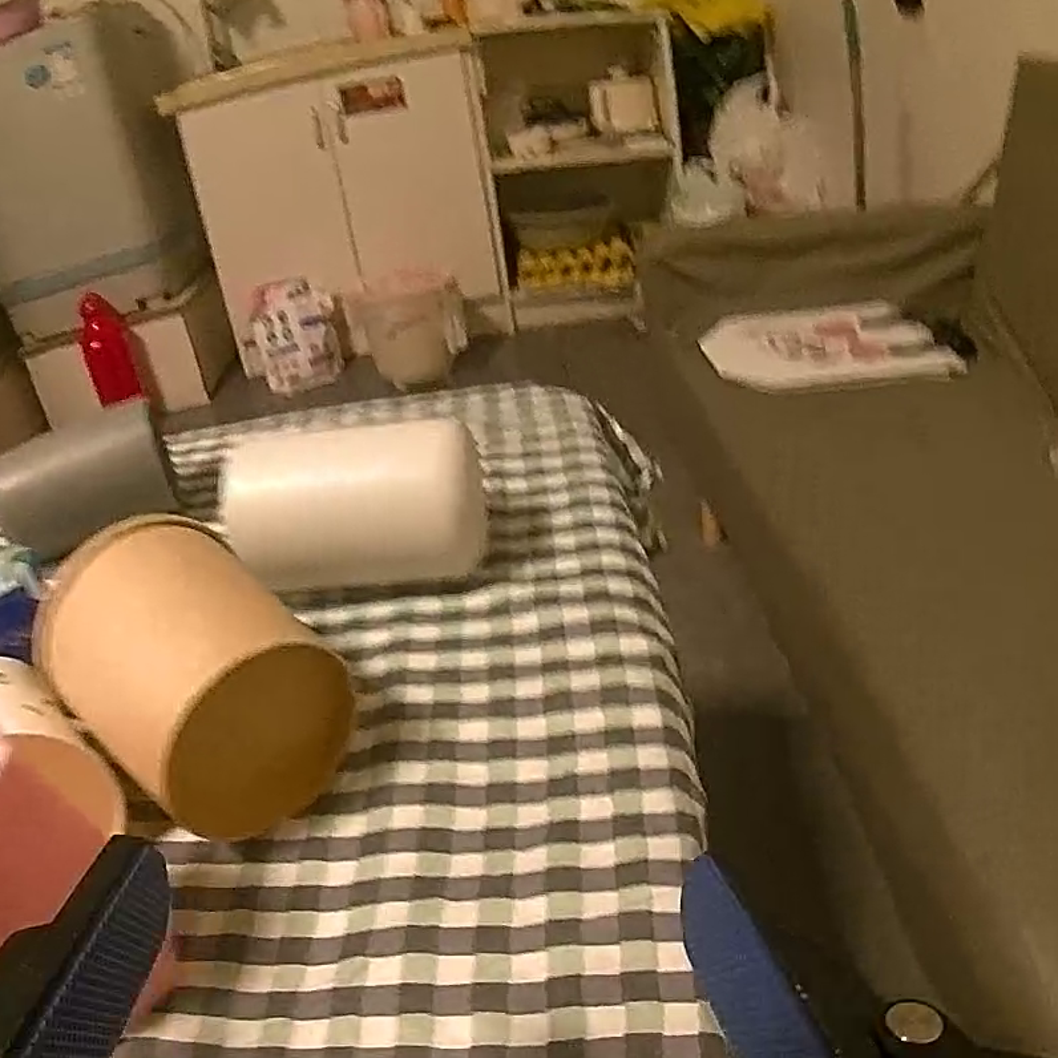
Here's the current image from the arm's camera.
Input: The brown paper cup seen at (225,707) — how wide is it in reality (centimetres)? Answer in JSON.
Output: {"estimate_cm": 7.1}
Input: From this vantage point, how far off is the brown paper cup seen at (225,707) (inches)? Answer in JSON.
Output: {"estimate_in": 9.1}
